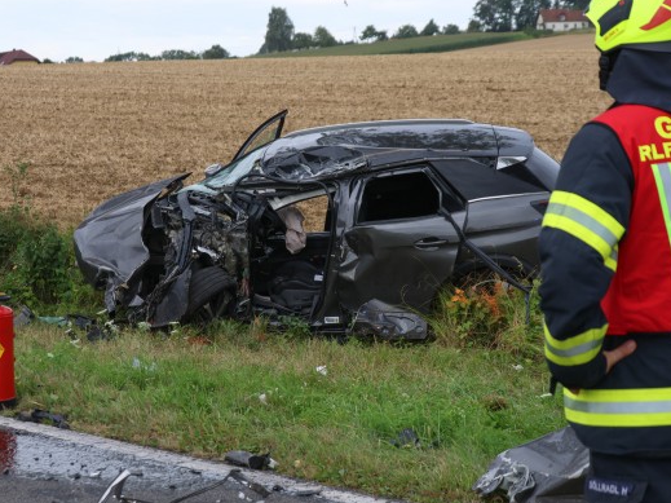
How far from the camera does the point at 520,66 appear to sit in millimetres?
45464

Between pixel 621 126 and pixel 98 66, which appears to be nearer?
pixel 621 126

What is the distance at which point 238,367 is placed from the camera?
272 inches

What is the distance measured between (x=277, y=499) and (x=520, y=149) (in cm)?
409

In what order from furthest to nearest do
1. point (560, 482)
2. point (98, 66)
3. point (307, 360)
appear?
point (98, 66), point (307, 360), point (560, 482)

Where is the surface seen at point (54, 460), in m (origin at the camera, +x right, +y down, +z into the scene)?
(-1.38, 1.03, 5.47)

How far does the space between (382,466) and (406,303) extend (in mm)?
2848

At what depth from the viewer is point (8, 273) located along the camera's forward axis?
30.8ft

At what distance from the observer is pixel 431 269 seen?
781cm

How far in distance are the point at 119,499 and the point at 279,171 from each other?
3.65 meters

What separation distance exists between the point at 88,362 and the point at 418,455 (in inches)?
104

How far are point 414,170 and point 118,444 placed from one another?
322 centimetres

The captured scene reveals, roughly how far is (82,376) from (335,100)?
27107 mm

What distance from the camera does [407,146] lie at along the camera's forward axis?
8.16m

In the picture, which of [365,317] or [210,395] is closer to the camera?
[210,395]

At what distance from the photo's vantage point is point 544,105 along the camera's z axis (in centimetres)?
3025

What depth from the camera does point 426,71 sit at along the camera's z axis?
144 feet

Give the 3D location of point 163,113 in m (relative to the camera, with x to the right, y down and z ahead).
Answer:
(-4.59, -3.70, 29.63)

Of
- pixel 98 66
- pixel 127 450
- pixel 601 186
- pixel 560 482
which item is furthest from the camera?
pixel 98 66

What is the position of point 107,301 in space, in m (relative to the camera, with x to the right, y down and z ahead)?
(-1.71, 0.38, 8.32)

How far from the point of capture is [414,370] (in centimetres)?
697

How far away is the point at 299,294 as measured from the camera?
8.39 metres

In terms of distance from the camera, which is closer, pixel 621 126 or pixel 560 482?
pixel 621 126
